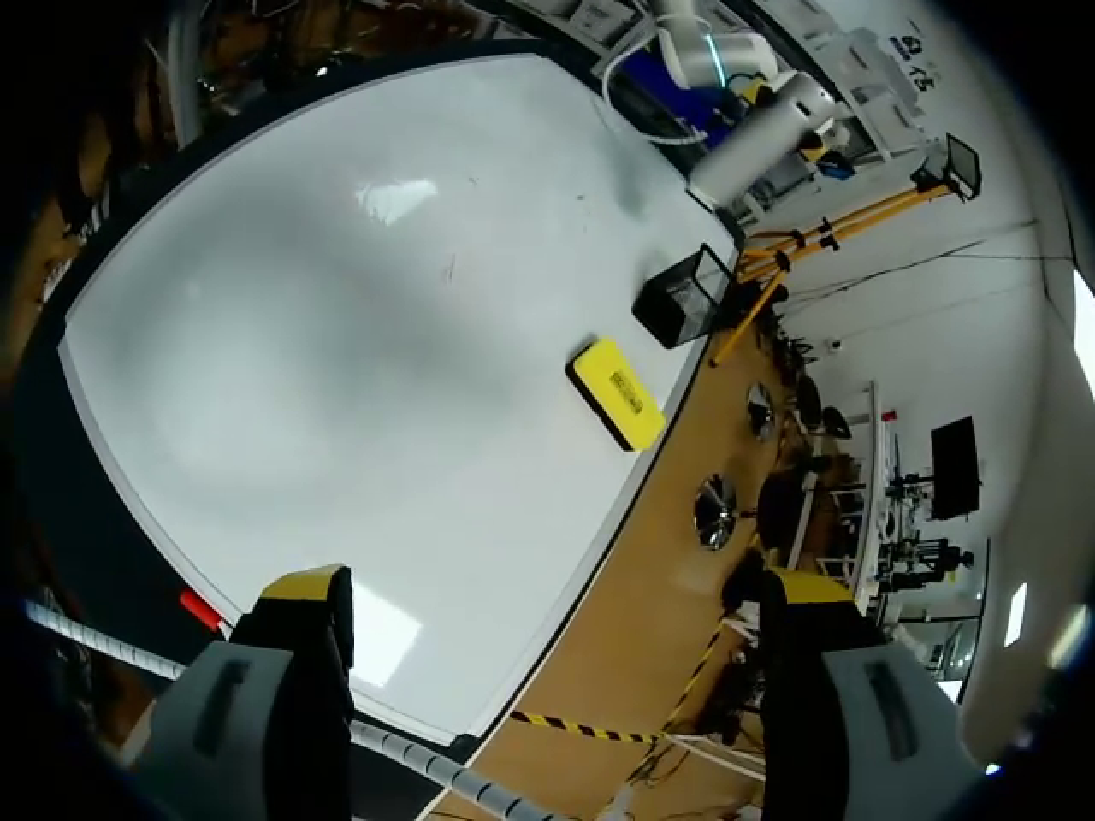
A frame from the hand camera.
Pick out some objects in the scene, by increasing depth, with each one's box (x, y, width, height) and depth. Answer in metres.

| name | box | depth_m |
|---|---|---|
| yellow whiteboard eraser | [566, 339, 100, 111] | 0.327 |
| black mesh pen holder | [631, 245, 103, 104] | 0.370 |
| black office chair | [755, 470, 49, 81] | 1.352 |
| black office chair | [821, 405, 31, 35] | 1.434 |
| black office chair | [794, 375, 29, 58] | 1.651 |

